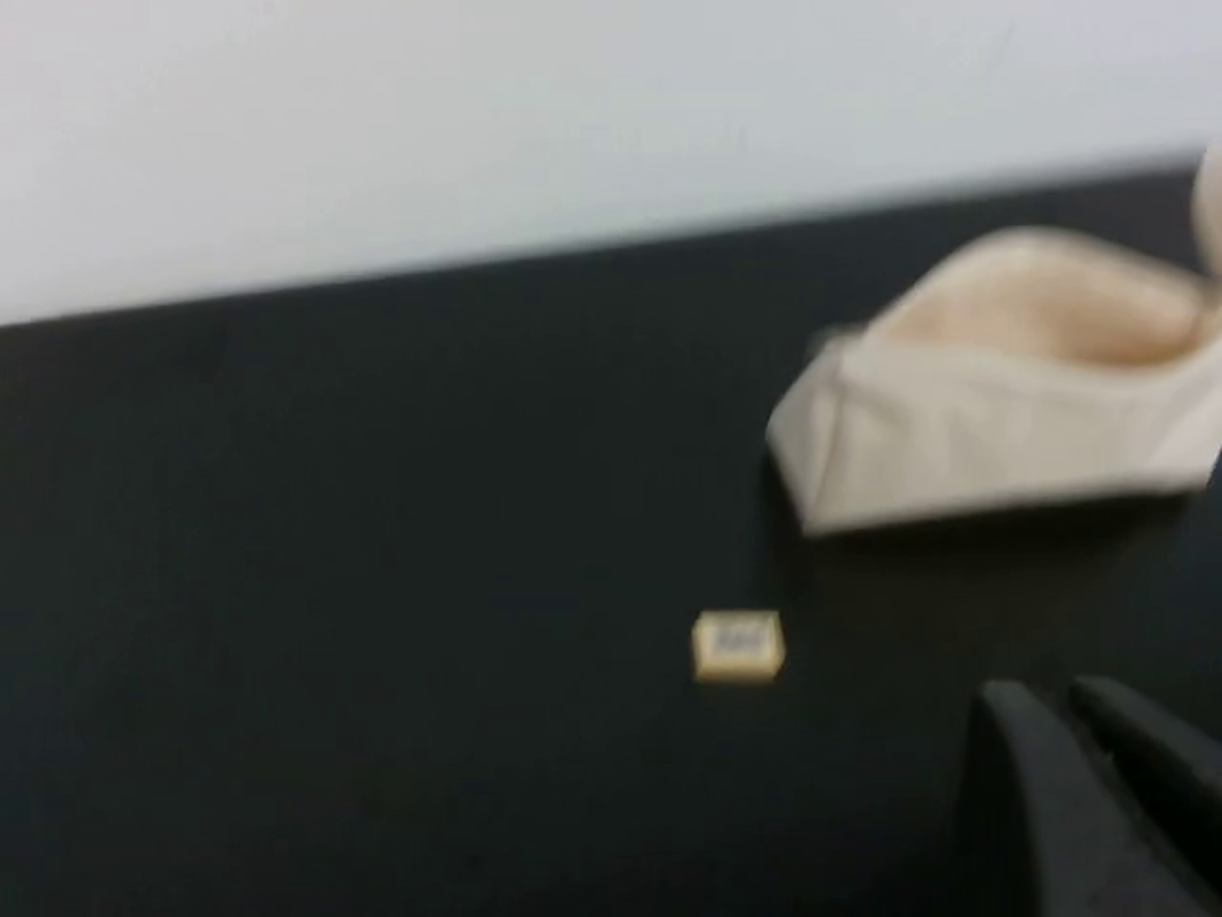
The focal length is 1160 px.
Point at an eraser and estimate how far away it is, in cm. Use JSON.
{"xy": [736, 646], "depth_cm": 46.2}
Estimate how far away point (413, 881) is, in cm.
39.6
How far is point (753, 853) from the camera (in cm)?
41.0
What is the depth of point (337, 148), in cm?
56.5
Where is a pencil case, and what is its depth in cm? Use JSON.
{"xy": [1003, 411], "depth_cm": 45.5}
